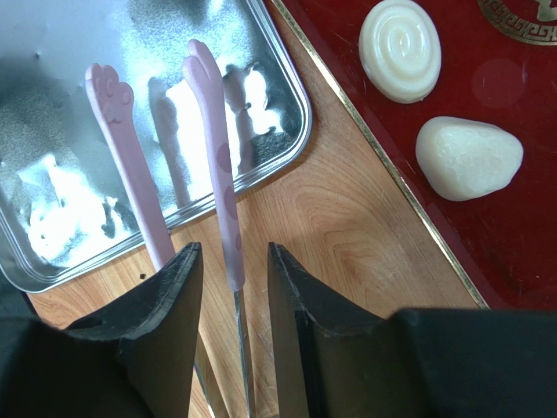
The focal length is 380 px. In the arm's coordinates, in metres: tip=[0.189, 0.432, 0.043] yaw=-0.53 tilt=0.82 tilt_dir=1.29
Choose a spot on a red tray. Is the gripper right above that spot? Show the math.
Red tray: at (526, 235)
Spot straight below the gripper: (236, 247)
Error right in the picture: about 0.110 m
Error up in the picture: about 0.006 m
Picture right, in the arm's axes = (cos(yaw), sin(yaw)) = (cos(-0.53), sin(-0.53)) = (0.863, -0.506)
Picture up, in the arm's axes = (-sin(yaw), cos(yaw)) = (0.506, 0.863)
Move = error right * picture right + error up * picture up = 0.110 * (0.863, -0.506) + 0.006 * (0.506, 0.863) = (0.098, -0.050) m
New position = tip + move = (0.189, 0.432) + (0.098, -0.050) = (0.287, 0.382) m
Distance to move = sqrt(0.098^2 + (-0.050)^2) = 0.110 m
Lined up (within 0.02 m)? 0.110 >= 0.02, so no
